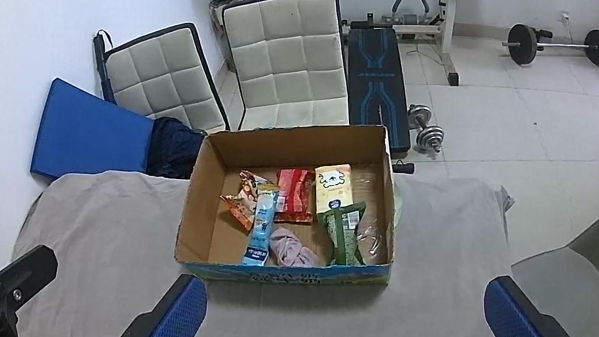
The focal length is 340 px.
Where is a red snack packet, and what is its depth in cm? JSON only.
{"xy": [296, 181], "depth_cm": 59.0}
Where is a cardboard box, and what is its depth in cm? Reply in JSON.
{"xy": [211, 240], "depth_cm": 56.4}
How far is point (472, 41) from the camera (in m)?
2.109
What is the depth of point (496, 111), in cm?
169.1
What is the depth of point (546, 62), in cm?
198.4
